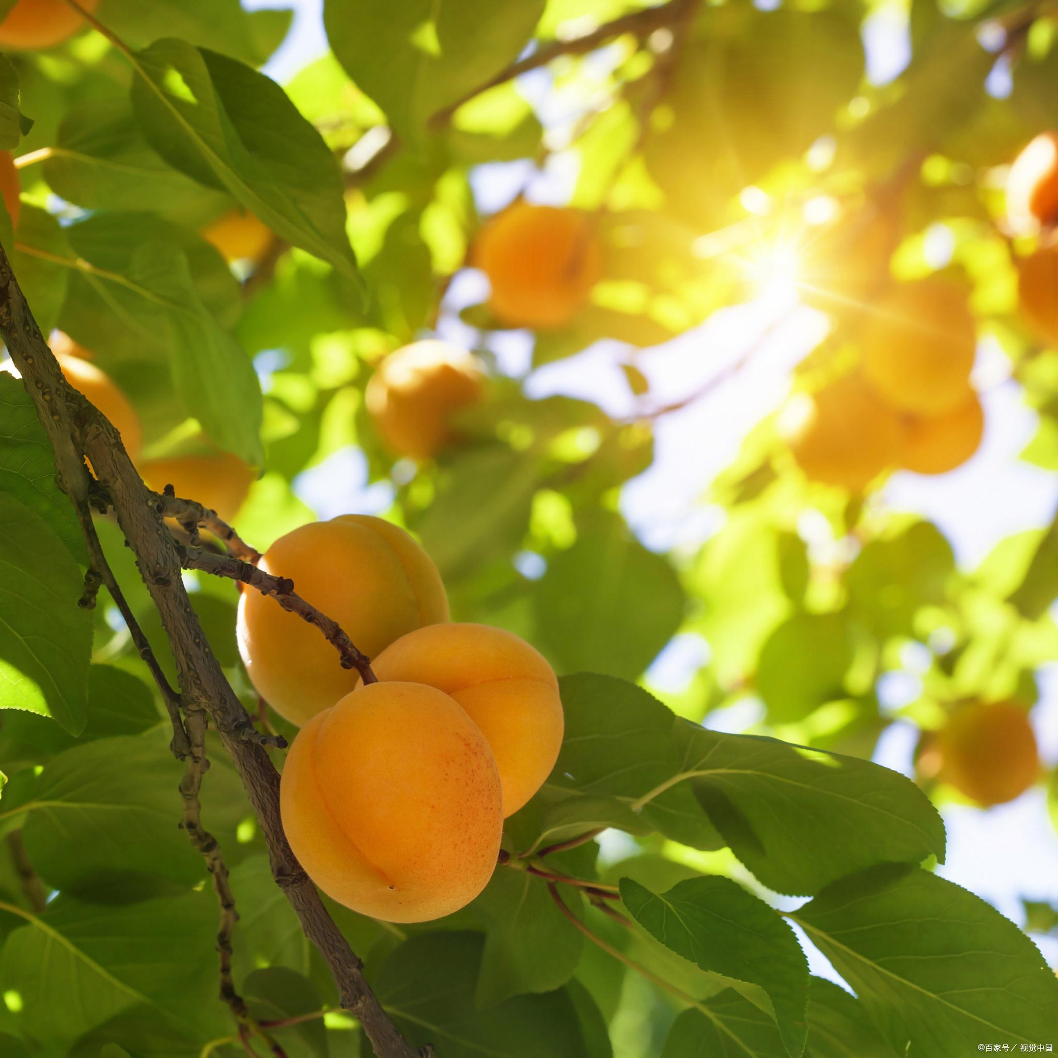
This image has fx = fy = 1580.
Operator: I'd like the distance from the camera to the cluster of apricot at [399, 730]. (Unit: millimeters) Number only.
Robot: 309
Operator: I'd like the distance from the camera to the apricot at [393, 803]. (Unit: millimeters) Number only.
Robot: 307
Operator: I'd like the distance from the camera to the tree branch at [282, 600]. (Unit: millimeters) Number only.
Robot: 328
